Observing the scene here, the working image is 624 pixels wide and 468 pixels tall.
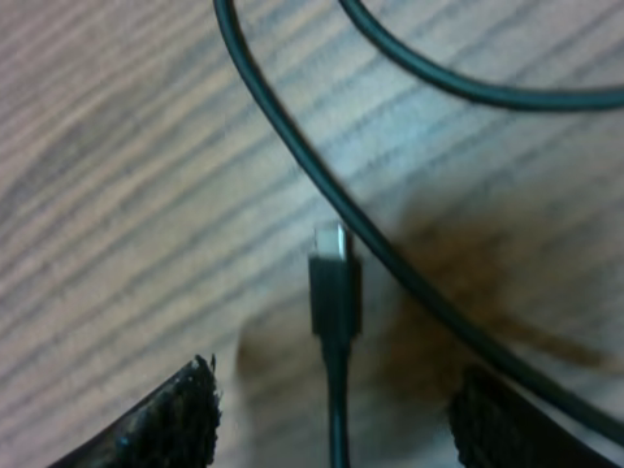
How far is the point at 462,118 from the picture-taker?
100mm

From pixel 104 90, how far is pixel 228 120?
0.135 ft

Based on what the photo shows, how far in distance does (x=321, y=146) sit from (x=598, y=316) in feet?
0.258

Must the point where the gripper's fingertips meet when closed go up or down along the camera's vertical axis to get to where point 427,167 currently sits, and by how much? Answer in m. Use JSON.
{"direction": "up", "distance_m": 0.051}

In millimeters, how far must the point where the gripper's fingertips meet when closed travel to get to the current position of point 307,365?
20

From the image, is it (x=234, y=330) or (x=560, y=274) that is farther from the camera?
(x=234, y=330)

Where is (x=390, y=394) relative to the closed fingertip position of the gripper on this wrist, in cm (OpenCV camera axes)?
(1.3, 0.7, 1.2)

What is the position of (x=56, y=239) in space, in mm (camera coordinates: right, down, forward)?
(-77, 2, 134)

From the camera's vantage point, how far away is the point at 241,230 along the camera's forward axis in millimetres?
117

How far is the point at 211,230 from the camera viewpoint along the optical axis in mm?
120

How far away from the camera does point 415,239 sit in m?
0.104

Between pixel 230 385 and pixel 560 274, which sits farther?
pixel 230 385

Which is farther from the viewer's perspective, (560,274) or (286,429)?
(286,429)

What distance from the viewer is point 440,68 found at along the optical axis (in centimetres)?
9.9

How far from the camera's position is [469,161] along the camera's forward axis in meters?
0.100

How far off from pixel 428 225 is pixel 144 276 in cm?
8.2

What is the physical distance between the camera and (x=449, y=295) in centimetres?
10.2

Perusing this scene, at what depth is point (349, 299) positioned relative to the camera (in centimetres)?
10.4

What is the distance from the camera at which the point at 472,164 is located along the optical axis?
3.94 inches

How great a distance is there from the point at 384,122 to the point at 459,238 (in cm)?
3.5

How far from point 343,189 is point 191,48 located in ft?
0.194

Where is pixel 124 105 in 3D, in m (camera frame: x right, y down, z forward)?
(-0.054, -0.037, 0.127)

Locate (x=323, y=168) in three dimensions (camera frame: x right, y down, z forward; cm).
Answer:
(0.3, -1.7, 10.9)

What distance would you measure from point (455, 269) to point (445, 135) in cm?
3.3

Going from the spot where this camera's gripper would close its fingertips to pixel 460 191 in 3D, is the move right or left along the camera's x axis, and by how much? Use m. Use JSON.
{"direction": "right", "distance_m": 0.029}
